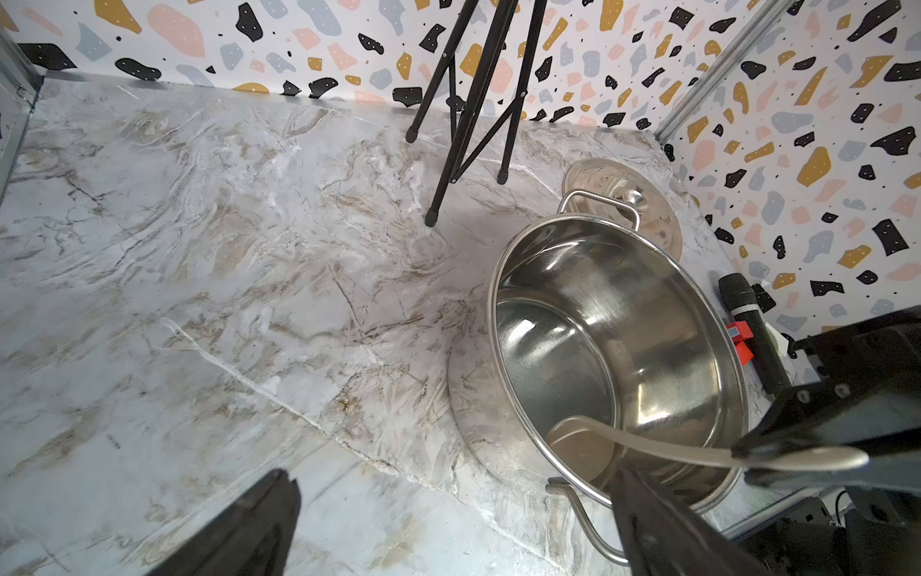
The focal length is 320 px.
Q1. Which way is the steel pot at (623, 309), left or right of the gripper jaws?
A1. right

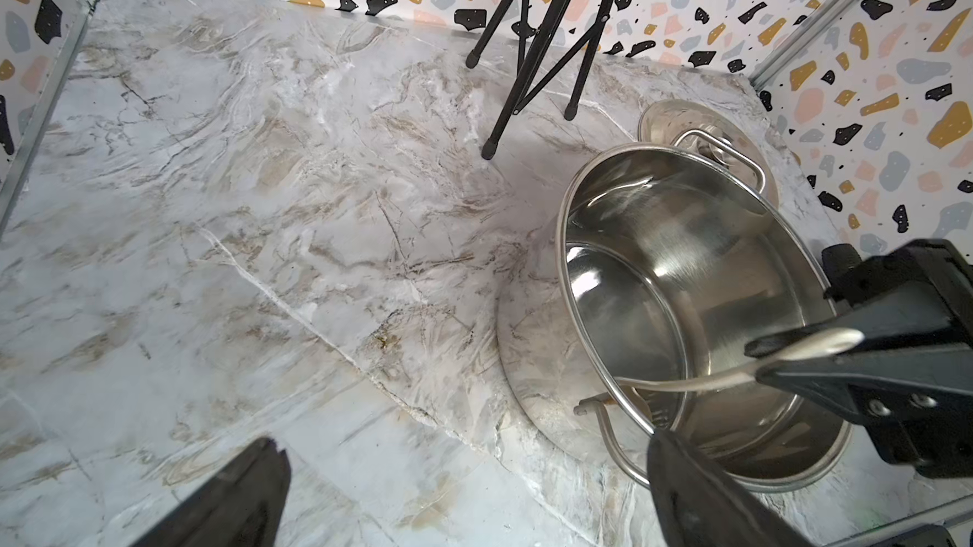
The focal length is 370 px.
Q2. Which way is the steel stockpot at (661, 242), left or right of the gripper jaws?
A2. right

